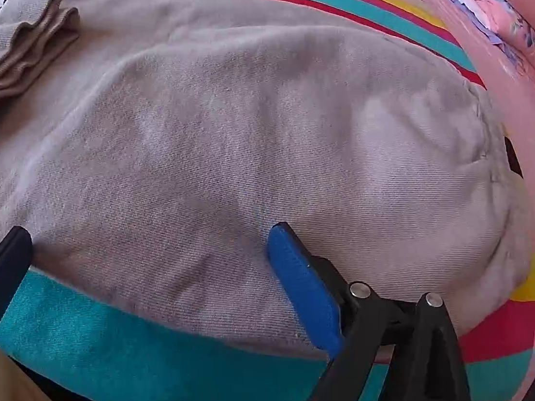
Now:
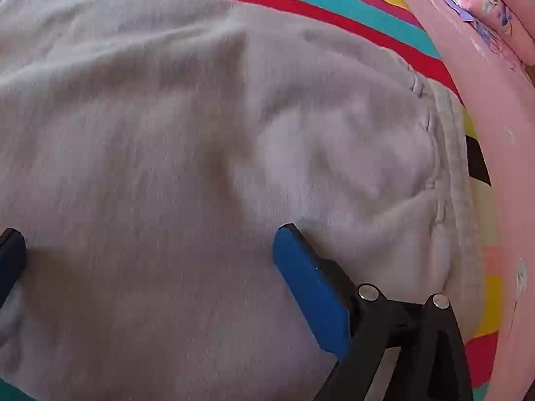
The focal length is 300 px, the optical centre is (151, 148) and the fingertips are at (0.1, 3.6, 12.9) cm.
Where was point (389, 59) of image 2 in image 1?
[444, 63]
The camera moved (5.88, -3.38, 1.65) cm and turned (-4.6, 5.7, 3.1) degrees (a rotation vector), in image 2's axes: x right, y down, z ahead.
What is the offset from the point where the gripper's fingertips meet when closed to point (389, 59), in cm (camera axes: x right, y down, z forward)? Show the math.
Same point in image 1: (444, 63)
Lens distortion: too large to triangulate
Estimated depth ≈ 14.2 cm
Right of the camera ≈ 15.5 cm
Down from the camera ≈ -5.8 cm
Offset = (right, down, depth) - fingertips = (15.5, -5.8, 14.2) - (0.1, 3.6, 12.9) = (15.4, -9.4, 1.3) cm
Between the fingers? no
